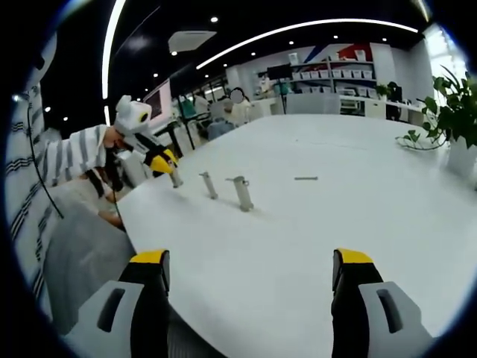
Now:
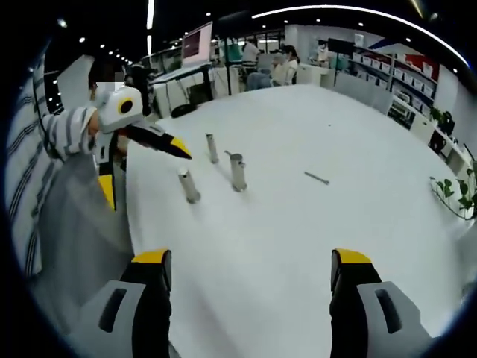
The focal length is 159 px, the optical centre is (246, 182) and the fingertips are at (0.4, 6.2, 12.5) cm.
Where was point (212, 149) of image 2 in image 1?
[209, 186]
